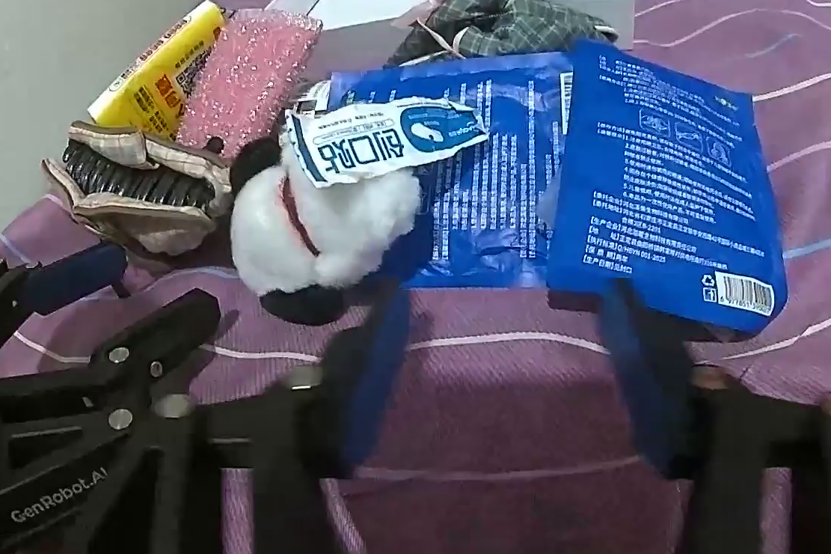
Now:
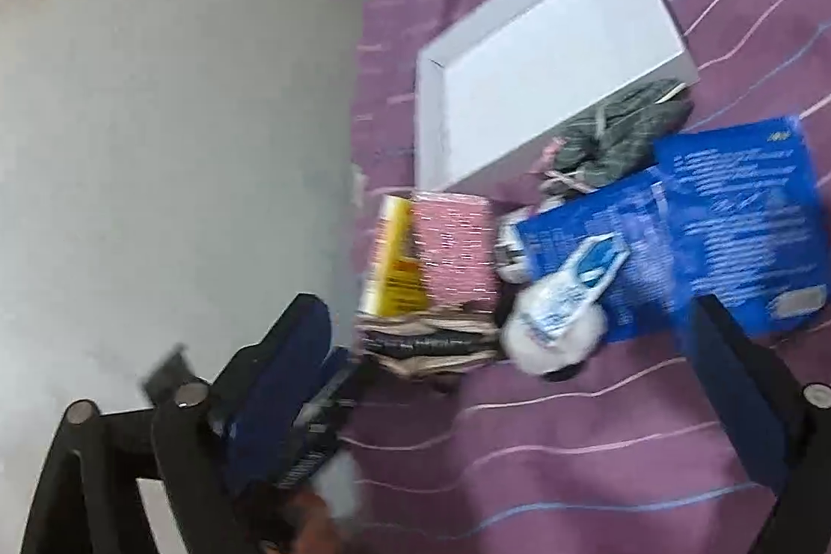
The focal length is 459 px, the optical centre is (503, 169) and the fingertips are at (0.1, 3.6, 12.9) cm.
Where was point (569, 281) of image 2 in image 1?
[387, 117]
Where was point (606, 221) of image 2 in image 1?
[473, 97]
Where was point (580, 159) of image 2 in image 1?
[471, 17]
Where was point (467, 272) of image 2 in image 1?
[241, 103]
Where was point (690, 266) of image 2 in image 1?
[597, 173]
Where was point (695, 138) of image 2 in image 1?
[626, 56]
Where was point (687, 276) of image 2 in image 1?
[587, 185]
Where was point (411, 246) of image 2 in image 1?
[193, 74]
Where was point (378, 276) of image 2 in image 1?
[133, 77]
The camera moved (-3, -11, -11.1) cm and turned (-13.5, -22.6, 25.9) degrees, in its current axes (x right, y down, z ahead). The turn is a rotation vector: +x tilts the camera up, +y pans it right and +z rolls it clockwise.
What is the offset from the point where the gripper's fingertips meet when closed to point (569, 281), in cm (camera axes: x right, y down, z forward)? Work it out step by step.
Same point in image 1: (387, 117)
Lens distortion: small
With the camera's turn undone = (387, 117) rotated by (13.5, 22.6, -25.9) degrees = (528, 25)
Shift in y = 25 - 281 = -256 px
Pixels from centre = 25 - 169 = -144 px
Depth = (focal length · move down - pixels from centre · move ahead) / shift = (459 · (-11) - (-144) · (-11.1)) / (-256) = (-5049 - 1598.4) / (-256) = -6647.4 / (-256) = 26.0 cm
Right of the camera ≈ 3.8 cm
Down from the camera ≈ 6.5 cm
Offset = (right, down, depth) - fingertips = (3.8, 6.5, 26.0) - (0.1, 3.6, 12.9) = (3.7, 2.9, 13.1) cm
Between the fingers? no
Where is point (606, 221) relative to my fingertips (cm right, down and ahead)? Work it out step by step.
Same point in image 1: (473, 97)
Lens distortion: small
With the camera's turn undone = (473, 97) rotated by (13.5, 22.6, -25.9) degrees = (599, -43)
Shift in y = -43 - 221 = -264 px
Pixels from centre = -43 - 169 = -212 px
Depth = (focal length · move down - pixels from centre · move ahead) / shift = (459 · (-11) - (-212) · (-11.1)) / (-264) = (-5049 - 2353.2) / (-264) = -7402.2 / (-264) = 28.0 cm
Right of the camera ≈ 6.4 cm
Down from the camera ≈ 3.3 cm
Offset = (right, down, depth) - fingertips = (6.4, 3.3, 28.0) - (0.1, 3.6, 12.9) = (6.3, -0.3, 15.1) cm
Between the fingers? no
